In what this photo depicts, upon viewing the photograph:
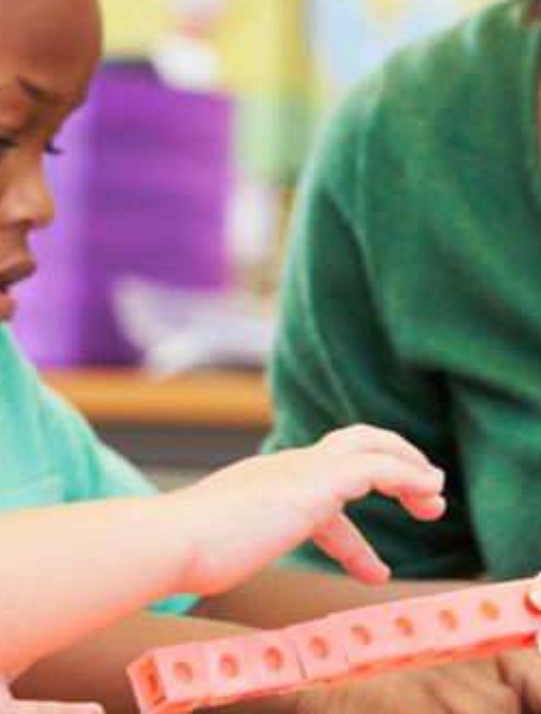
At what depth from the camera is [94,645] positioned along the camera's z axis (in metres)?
2.05

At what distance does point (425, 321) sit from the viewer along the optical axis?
261cm

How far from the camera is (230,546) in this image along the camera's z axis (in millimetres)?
1529

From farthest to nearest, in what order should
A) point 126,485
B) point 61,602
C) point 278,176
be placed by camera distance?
1. point 278,176
2. point 126,485
3. point 61,602

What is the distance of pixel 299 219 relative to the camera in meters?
2.74

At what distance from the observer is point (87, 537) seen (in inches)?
60.5

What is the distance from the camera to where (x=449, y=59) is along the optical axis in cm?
272

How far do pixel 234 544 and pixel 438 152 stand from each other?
1147 millimetres

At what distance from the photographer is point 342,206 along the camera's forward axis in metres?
2.68

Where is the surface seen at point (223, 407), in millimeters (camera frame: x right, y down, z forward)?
(-49, 53, 4157)

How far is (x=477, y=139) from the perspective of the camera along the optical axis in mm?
2654

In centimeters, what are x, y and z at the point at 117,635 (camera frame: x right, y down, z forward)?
(-8, 14, 205)

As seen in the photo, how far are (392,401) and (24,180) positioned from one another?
616mm

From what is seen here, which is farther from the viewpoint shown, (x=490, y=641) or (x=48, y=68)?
(x=48, y=68)

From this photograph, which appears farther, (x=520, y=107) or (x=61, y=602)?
(x=520, y=107)

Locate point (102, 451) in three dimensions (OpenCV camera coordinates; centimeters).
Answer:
(-11, 6, 250)

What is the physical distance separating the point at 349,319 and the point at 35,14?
606 mm

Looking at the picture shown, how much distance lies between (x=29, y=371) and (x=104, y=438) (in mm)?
1824

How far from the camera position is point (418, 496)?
62.3 inches

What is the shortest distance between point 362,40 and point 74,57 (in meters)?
5.57

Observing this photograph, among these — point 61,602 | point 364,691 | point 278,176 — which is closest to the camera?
point 61,602

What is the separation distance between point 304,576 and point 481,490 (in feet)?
0.83
